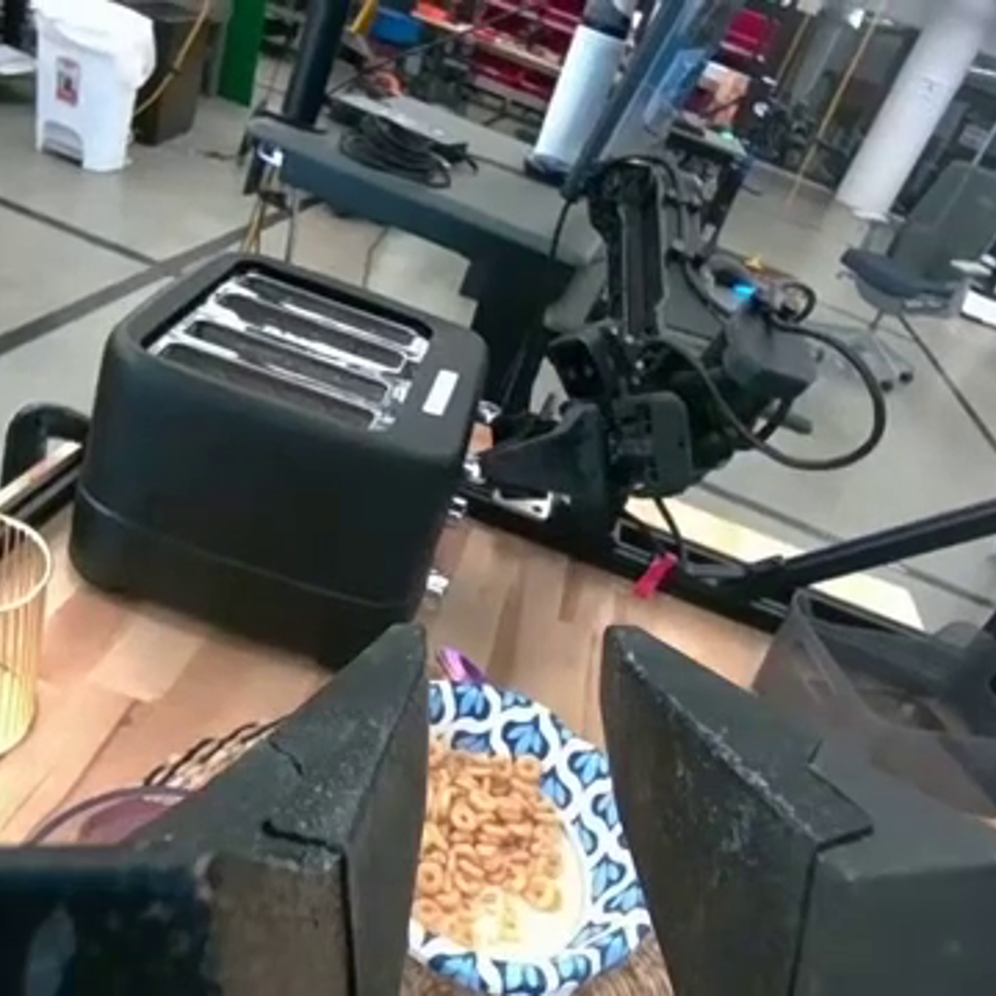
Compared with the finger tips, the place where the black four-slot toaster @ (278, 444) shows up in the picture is higher.
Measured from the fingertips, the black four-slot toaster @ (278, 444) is 0.41m away.
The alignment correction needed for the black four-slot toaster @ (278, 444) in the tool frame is 0.10m left and 0.08m down.
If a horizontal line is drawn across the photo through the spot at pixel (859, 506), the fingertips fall below it.
